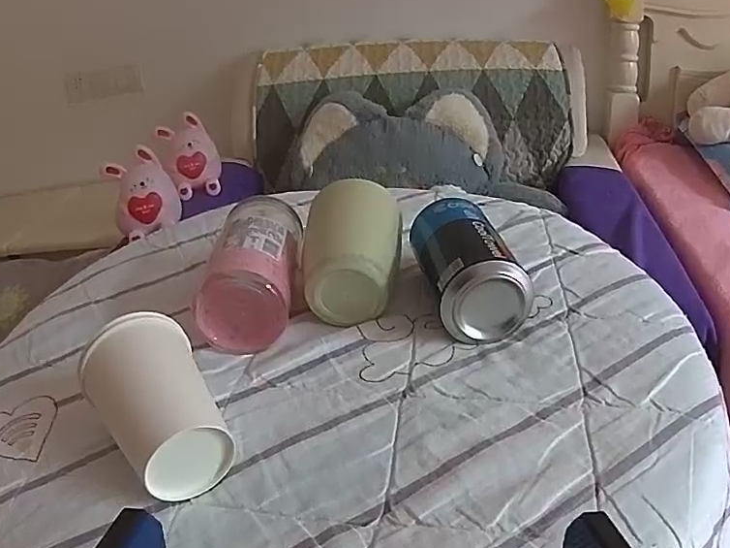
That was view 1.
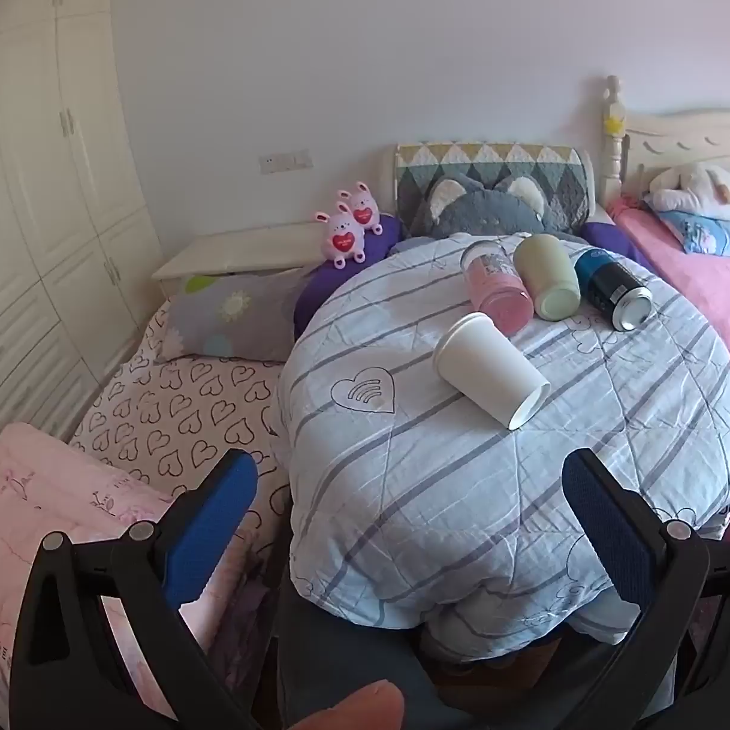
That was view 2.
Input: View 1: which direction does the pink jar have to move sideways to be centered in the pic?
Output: right
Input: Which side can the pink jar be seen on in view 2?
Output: right
